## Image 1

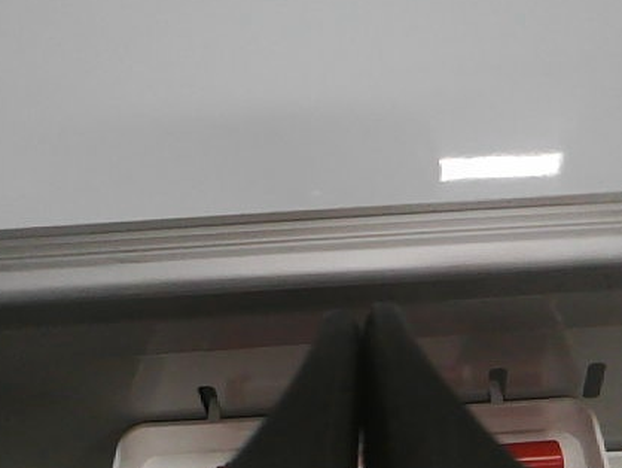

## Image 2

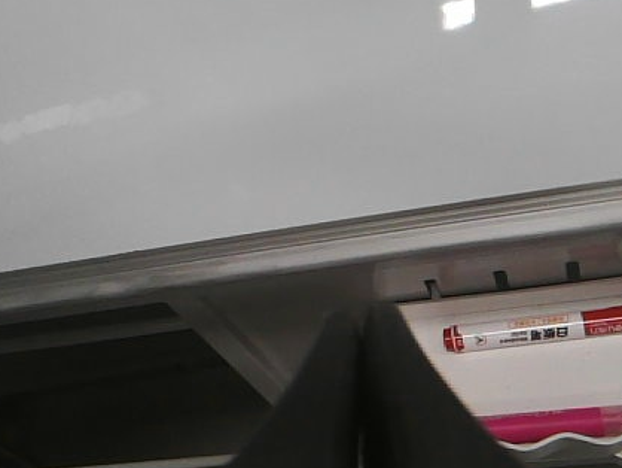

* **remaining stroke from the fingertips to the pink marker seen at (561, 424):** 0.226m
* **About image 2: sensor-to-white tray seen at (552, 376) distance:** 0.416m
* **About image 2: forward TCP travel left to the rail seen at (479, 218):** 0.170m
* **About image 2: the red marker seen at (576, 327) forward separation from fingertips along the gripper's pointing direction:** 0.262m
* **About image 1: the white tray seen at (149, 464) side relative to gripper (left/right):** left
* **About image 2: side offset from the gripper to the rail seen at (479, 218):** right by 0.049m
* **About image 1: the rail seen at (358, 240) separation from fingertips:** 0.078m
